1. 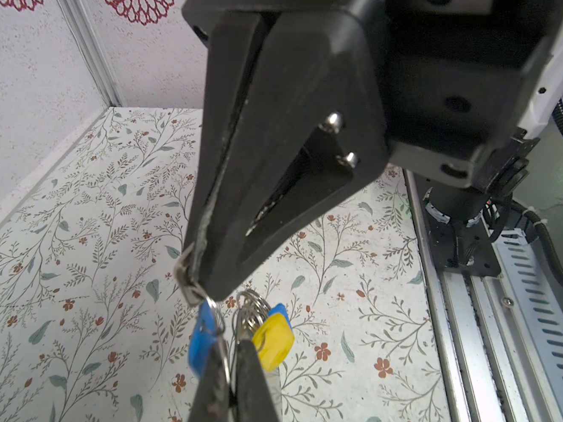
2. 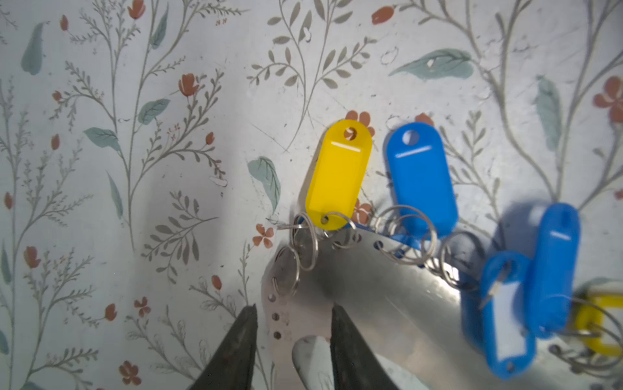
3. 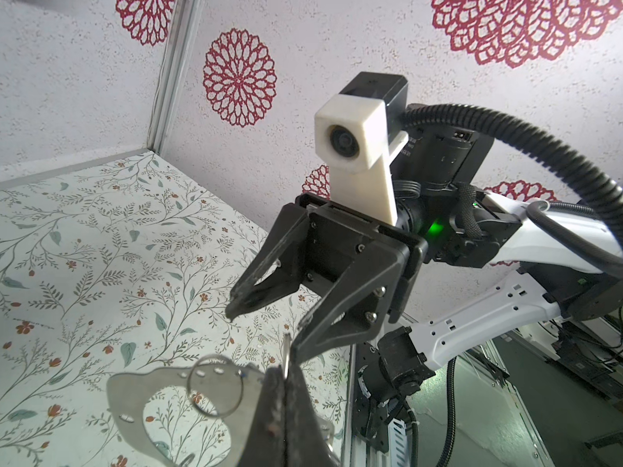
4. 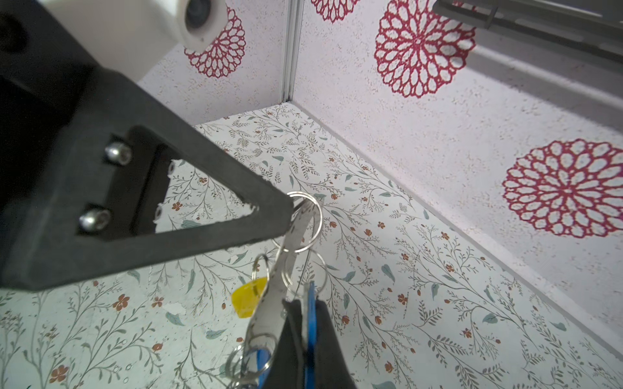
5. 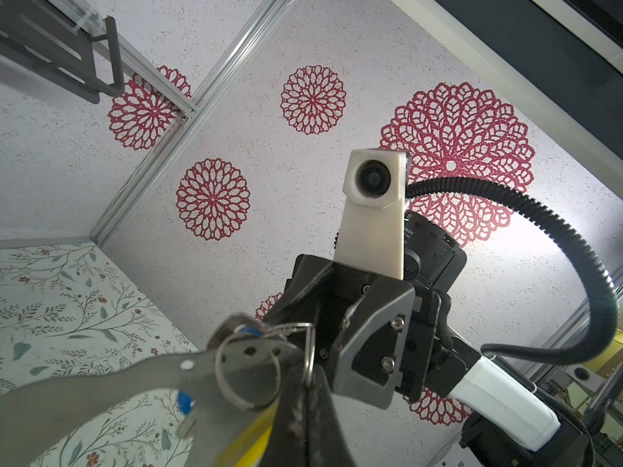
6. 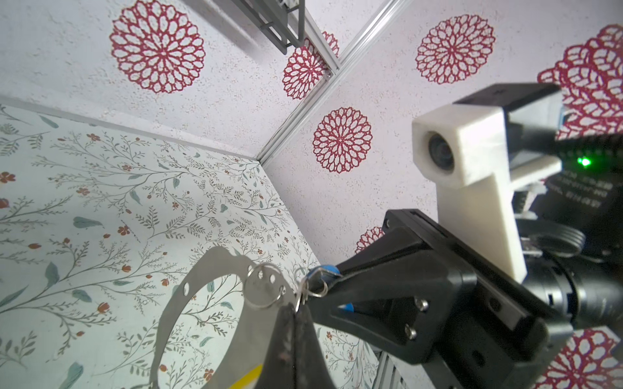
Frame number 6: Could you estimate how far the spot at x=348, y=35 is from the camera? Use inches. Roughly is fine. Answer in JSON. {"result_in": 27}
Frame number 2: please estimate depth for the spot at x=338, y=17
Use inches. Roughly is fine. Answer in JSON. {"result_in": 4}
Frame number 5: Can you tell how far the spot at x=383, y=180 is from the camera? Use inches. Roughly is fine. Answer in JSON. {"result_in": 7}
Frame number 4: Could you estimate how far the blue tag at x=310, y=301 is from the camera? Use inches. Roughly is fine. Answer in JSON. {"result_in": 3}
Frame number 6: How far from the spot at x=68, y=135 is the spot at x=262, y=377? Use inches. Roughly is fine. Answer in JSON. {"result_in": 20}
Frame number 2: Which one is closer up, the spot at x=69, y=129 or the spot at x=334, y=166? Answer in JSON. {"result": "spot at x=334, y=166"}
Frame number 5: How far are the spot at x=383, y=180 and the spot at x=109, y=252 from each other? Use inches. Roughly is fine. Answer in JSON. {"result_in": 33}
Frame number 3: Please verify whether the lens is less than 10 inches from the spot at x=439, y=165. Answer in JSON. {"result": true}
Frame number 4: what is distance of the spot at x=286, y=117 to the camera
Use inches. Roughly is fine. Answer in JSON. {"result_in": 27}
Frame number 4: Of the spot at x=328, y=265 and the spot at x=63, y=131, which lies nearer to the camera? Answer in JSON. {"result": "spot at x=63, y=131"}
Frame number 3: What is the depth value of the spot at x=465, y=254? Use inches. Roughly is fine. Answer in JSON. {"result_in": 10}
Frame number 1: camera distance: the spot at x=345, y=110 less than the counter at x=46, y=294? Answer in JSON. {"result": true}
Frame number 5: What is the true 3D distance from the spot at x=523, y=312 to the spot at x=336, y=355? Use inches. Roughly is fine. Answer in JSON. {"result_in": 30}
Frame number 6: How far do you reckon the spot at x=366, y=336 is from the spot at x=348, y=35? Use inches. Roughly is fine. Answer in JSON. {"result_in": 30}
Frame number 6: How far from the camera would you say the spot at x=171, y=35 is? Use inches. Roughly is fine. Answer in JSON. {"result_in": 17}
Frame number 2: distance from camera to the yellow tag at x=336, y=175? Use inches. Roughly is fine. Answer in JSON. {"result_in": 4}
